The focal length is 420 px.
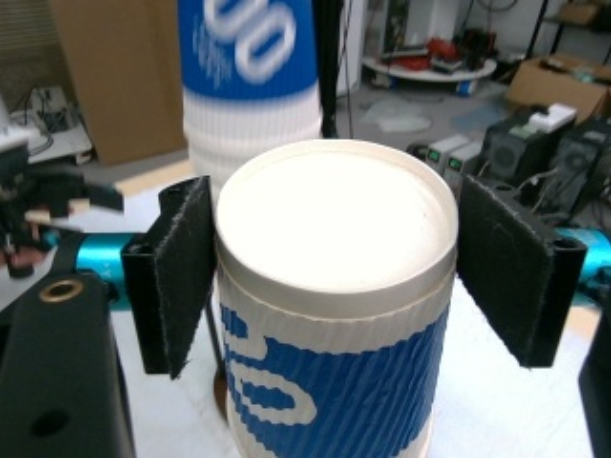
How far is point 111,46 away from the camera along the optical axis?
180.5 centimetres

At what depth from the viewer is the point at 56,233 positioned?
1.187 ft

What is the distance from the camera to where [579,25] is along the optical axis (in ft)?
8.35

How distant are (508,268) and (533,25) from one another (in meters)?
3.58

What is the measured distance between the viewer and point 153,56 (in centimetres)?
191.5

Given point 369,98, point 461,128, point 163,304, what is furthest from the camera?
point 369,98

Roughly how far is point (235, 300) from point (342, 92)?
2707 millimetres

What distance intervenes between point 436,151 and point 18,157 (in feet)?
5.62

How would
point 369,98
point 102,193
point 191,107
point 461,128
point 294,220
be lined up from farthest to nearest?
point 369,98 → point 461,128 → point 102,193 → point 191,107 → point 294,220

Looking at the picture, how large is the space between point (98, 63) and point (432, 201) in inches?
82.26

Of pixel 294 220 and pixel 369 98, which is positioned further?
pixel 369 98

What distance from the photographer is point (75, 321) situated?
60 millimetres

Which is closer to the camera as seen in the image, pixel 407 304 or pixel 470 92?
pixel 407 304

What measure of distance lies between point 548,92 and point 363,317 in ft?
8.72

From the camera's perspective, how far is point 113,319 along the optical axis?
45.6cm

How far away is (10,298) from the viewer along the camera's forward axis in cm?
48.0

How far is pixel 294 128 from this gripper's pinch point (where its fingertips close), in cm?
11.0

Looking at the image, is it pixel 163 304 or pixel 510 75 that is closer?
pixel 163 304

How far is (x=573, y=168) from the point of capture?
1.56m

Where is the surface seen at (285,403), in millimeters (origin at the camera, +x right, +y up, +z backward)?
(-4, -39, -92)

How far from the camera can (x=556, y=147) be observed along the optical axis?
5.308 feet

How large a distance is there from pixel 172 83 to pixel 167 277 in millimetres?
2178

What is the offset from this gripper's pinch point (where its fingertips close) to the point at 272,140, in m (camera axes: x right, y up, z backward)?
(-0.024, 0.050, -0.091)

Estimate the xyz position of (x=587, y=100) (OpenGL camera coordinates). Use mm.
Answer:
(1430, 655, -2106)

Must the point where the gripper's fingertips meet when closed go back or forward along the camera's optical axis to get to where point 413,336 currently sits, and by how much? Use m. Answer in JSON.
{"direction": "back", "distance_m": 0.026}

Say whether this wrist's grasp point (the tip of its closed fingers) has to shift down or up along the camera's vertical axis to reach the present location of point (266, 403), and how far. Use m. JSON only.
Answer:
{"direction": "down", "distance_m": 0.034}

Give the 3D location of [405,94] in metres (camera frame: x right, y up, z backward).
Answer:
(0.679, 0.914, -2.819)
